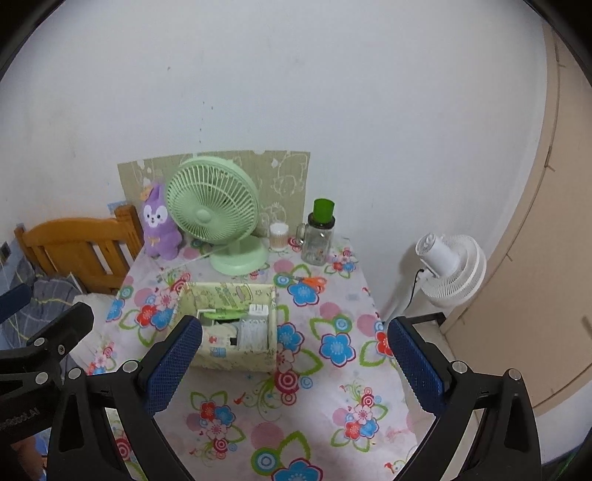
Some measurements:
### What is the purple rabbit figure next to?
The purple rabbit figure is next to the green fan on the table.

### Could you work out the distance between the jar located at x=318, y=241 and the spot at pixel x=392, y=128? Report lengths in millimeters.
approx. 402 mm

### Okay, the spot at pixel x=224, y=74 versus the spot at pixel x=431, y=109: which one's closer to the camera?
the spot at pixel x=224, y=74

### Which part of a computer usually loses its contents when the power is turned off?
The RAM

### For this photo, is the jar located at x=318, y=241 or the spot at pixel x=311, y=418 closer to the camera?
the spot at pixel x=311, y=418

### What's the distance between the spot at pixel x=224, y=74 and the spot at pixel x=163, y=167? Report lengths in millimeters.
approx. 317 mm

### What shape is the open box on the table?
Rectangular

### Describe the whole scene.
A table with a colorful flowered cover stands against a pale wall, holding a green fan, a purple rabbit figure, an open box and a few containers. A white fan stands to the right of the table, near a beige door, and part of a wooden bed is visible on the left. Black gripper fingers with dark blue pads reach in from the bottom of the view.

